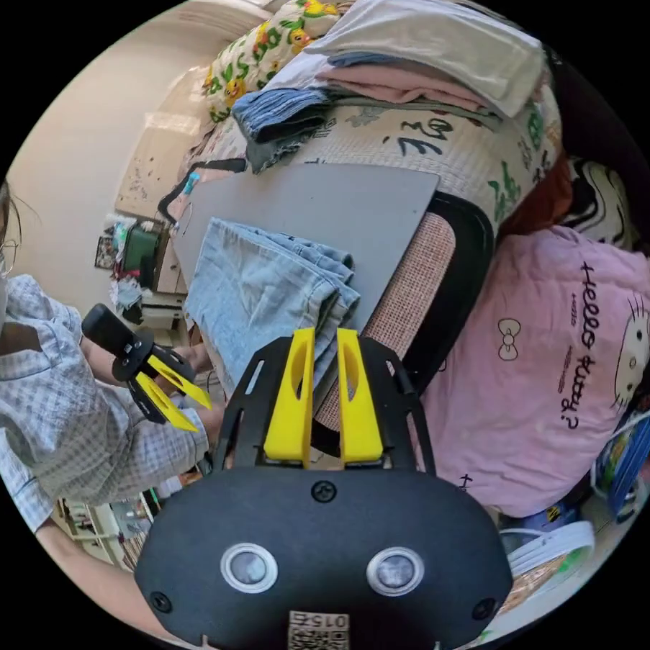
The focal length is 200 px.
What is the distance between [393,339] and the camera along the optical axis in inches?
9.03

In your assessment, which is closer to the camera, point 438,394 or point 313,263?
point 313,263

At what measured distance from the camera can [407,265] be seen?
0.214m

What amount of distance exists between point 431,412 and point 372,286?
0.365 metres

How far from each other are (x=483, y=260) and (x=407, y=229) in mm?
90

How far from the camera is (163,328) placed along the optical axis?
2113 mm

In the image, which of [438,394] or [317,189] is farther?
[438,394]

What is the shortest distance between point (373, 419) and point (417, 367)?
0.180 meters

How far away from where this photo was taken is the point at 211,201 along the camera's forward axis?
605 millimetres

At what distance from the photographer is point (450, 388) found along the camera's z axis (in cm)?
37.8

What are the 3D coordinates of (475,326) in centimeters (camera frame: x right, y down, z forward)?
(30.0, 0.0, 34.0)

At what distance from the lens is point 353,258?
240 millimetres

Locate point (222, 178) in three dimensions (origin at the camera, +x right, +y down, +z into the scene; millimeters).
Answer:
(-374, -539, 577)

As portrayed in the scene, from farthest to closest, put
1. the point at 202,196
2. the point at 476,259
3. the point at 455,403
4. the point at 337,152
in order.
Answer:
1. the point at 202,196
2. the point at 455,403
3. the point at 337,152
4. the point at 476,259

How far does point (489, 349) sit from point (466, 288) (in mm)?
240

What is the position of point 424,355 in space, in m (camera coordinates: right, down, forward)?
(0.115, 0.034, 0.217)

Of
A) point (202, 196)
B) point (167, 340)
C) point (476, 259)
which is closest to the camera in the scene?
point (476, 259)

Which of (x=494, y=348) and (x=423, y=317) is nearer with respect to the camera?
(x=423, y=317)

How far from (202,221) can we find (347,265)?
71.3cm

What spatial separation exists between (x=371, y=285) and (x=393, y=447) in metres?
0.189

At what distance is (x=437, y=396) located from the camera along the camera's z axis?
401mm

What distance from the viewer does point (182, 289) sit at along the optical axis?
1.567 meters

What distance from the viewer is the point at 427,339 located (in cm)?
21.3
